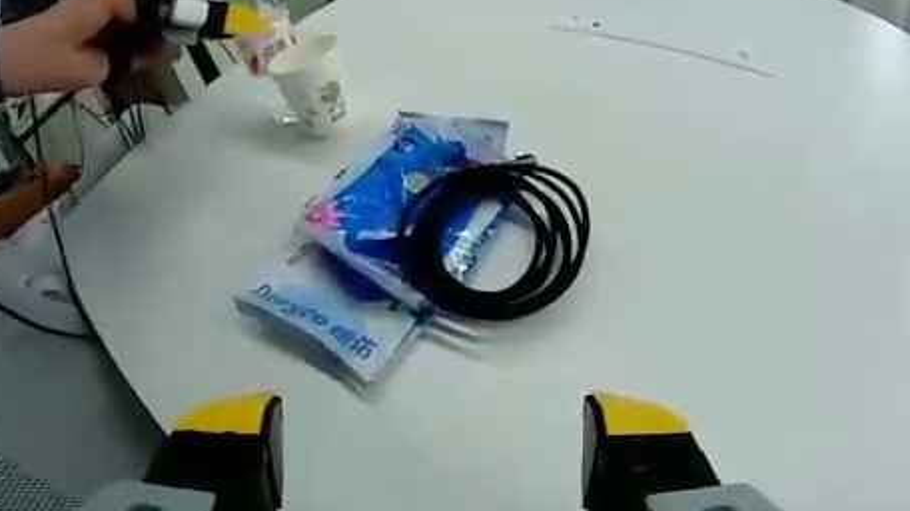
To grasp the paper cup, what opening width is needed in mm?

55 mm

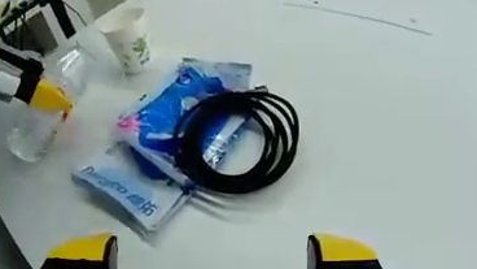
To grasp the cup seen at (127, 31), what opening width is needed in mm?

54 mm

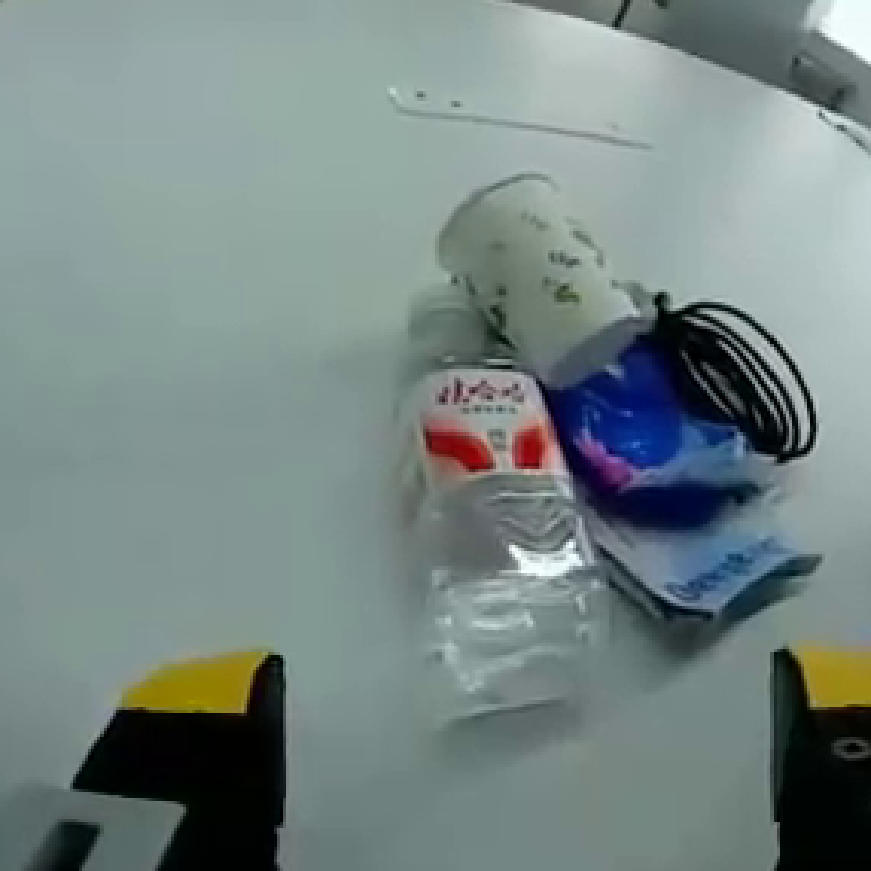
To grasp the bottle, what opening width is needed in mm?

53 mm

